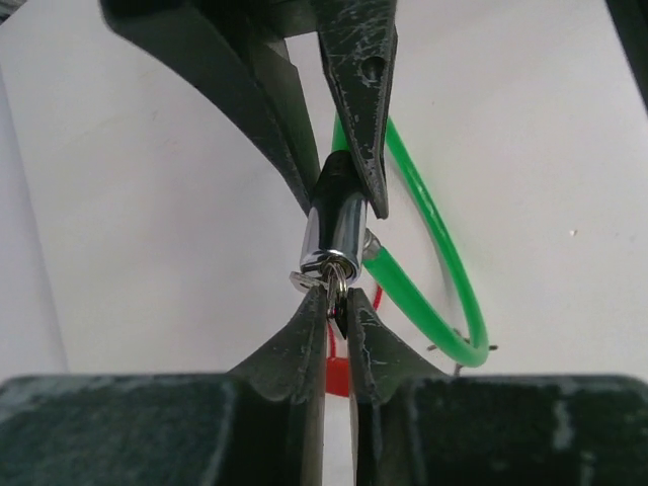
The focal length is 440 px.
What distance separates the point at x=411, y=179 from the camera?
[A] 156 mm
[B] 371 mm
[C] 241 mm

[B] 371 mm

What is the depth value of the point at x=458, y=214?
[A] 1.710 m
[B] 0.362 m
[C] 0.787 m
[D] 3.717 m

[B] 0.362 m

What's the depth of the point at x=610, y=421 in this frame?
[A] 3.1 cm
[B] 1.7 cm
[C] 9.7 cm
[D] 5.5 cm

[A] 3.1 cm

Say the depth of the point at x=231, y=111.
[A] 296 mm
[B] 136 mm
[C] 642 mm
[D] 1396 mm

[B] 136 mm

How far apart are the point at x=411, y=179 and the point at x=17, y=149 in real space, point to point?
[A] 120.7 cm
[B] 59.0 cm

[B] 59.0 cm

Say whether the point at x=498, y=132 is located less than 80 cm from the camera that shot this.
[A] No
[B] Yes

[B] Yes

